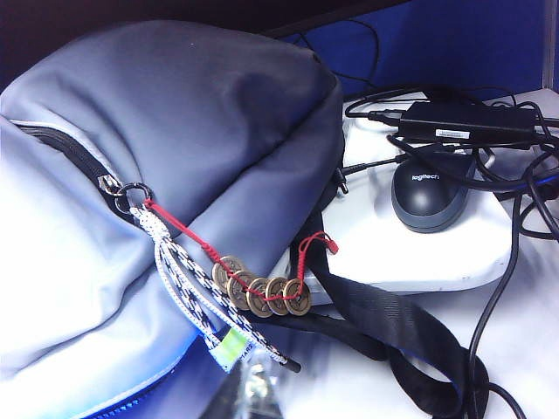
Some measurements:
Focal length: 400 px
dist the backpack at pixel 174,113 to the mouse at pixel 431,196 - 198 millimetres.
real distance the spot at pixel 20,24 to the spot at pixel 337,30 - 454 millimetres.
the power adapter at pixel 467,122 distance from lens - 405 millimetres.
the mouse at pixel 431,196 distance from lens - 295 millimetres.
